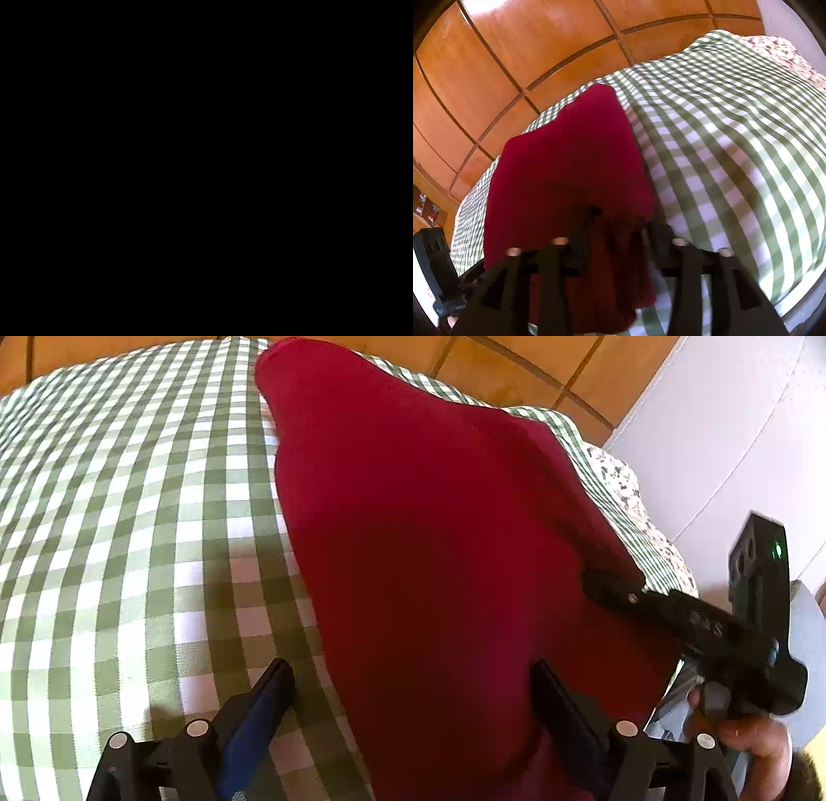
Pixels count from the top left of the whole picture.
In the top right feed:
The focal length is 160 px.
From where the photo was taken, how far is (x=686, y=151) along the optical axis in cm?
16.4

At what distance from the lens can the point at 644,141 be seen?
7.85 inches

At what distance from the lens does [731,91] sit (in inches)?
7.81

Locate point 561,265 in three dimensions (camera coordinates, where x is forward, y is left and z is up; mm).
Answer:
(64, 27, -43)

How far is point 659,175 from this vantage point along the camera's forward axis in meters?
0.16

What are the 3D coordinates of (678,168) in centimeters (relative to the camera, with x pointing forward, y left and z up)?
(15.4, -6.0, 0.7)

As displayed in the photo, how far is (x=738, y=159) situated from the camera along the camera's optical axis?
5.05 inches

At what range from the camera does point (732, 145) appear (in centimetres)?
14.1

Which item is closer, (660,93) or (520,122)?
(660,93)

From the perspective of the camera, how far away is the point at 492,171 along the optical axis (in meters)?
0.50

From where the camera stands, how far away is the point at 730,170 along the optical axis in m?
0.13

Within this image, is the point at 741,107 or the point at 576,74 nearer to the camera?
the point at 741,107

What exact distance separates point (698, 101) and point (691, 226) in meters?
0.19

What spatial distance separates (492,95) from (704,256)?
0.72 m

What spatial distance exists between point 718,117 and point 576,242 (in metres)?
0.22

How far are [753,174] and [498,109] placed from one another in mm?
749

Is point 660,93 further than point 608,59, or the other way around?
point 608,59
